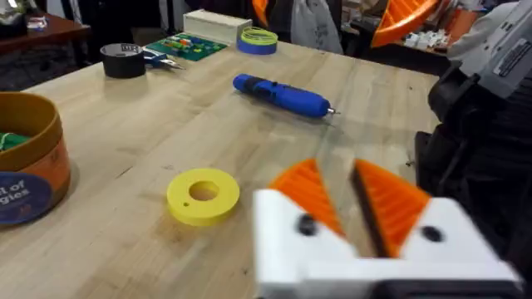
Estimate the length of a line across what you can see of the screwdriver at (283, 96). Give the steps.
True span ≈ 4.5 cm
Edge pixels: (280, 107), (287, 85)
Apparent span = √((287 − 280)² + (107 − 85)²) = 23 px
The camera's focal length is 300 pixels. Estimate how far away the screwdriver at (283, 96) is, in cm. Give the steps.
Depth = focal length × true span ÷ apparent span = 300 × 4.5 ÷ 23 = 58.7 cm
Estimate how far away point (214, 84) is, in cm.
66.9
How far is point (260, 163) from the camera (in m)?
0.457
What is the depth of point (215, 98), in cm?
61.4
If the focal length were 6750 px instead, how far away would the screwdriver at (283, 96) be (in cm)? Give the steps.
Depth = focal length × true span ÷ apparent span = 6750 × 4.5 ÷ 23 = 1320.7 cm
